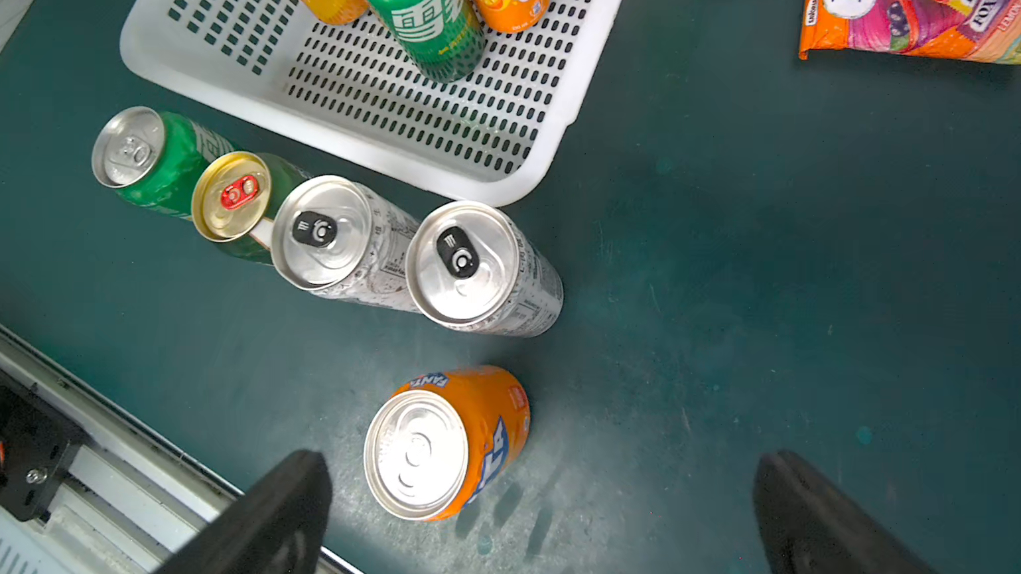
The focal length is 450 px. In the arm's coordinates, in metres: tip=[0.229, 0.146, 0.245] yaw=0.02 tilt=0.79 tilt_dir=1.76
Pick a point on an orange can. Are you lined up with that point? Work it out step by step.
Orange can: pixel (434, 448)
Going straight down, the gripper lands at: (587, 411)
Error right in the image ≈ -0.068 m
Error up in the image ≈ -0.011 m
Image right, in the arm's axes = (cos(yaw), sin(yaw)) = (cos(0.02), sin(0.02)) = (1.000, 0.020)
Image up, in the arm's axes = (-sin(yaw), cos(yaw)) = (-0.020, 1.000)
Move = error right · image right + error up · image up = -0.068 · (1.000, 0.020) + (-0.011) · (-0.020, 1.000) = (-0.068, -0.012) m
Target = tip + move = (0.229, 0.146) + (-0.068, -0.012) = (0.161, 0.134) m
Distance to move = √((-0.068)² + (-0.012)²) = 0.069 m
Lined up (within 0.02 m)? 0.069 ≥ 0.02, so no
